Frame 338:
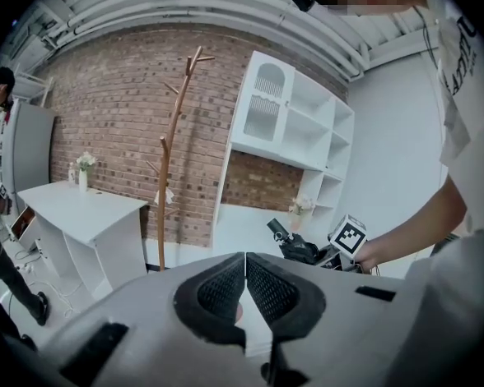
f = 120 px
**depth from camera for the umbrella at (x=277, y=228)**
34.1 cm.

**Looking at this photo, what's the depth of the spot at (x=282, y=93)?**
60.2 cm.

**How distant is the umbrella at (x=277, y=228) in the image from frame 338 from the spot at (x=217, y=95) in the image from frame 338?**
101.8 cm.

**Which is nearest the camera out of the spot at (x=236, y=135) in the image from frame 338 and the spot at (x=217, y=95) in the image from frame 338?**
The spot at (x=236, y=135) in the image from frame 338.

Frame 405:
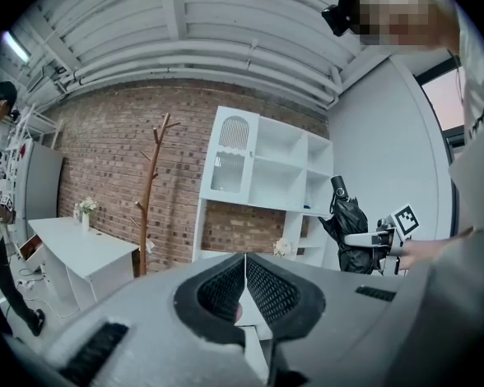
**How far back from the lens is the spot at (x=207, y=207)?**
100.2 cm.

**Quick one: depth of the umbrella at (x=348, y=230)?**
24.0 cm.

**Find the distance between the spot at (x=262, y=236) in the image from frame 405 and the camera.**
107.5 cm.

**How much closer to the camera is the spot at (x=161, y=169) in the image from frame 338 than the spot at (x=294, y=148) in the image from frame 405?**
50.3 cm.

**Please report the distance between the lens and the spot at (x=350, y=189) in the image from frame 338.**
107.3 cm.

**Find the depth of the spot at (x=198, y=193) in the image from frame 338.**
95.2 cm.

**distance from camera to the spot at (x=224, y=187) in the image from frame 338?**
98.0 cm.

